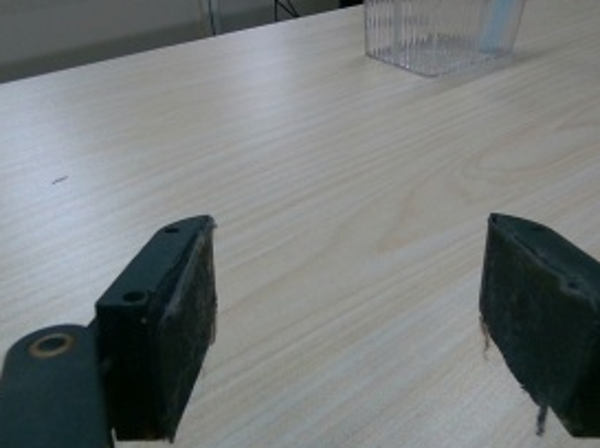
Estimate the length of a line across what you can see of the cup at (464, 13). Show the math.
Real size ≈ 11.8 cm
Opposite edges: (365, 13), (521, 13)
Size in the image = 521 - 365 = 156 px
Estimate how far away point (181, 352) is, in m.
0.077
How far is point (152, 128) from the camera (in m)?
0.300
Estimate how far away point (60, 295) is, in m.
0.182
